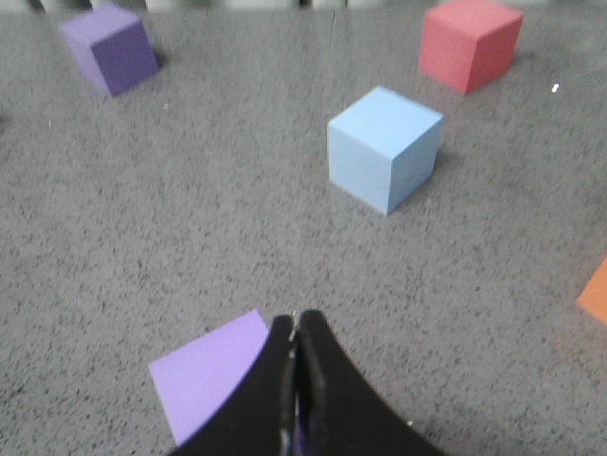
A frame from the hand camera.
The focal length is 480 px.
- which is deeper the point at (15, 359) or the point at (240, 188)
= point at (240, 188)
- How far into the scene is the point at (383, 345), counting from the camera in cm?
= 30.7
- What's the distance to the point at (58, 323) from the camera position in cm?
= 33.3
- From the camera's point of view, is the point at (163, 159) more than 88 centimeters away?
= No
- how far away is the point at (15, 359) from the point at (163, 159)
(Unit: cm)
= 19.4
